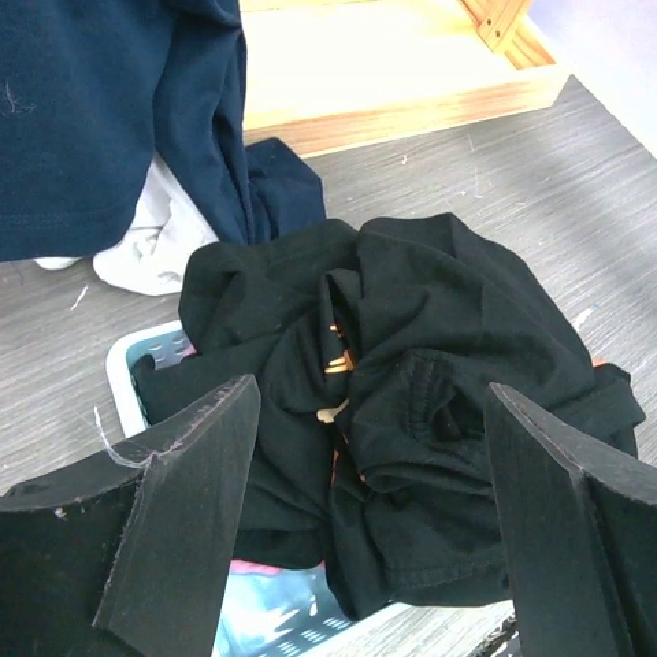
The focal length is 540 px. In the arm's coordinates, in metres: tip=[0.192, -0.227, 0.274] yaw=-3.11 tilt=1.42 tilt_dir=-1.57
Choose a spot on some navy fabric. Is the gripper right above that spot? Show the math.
Navy fabric: pixel (63, 92)
Spot straight below the gripper: (298, 515)
Error right in the image ≈ -0.121 m
Error up in the image ≈ 0.126 m
Image right, in the arm's axes = (cos(yaw), sin(yaw)) = (cos(-3.11), sin(-3.11)) = (-1.000, -0.032)
Image up, in the arm's axes = (-sin(yaw), cos(yaw)) = (0.032, -1.000)
Move = error right · image right + error up · image up = -0.121 · (-1.000, -0.032) + 0.126 · (0.032, -1.000) = (0.125, -0.122) m
Target = tip + move = (0.192, -0.227) + (0.125, -0.122) = (0.317, -0.349) m
Length of the move = √(0.125² + (-0.122)²) = 0.175 m
Lined up (within 0.02 m)? 0.175 ≥ 0.02, so no
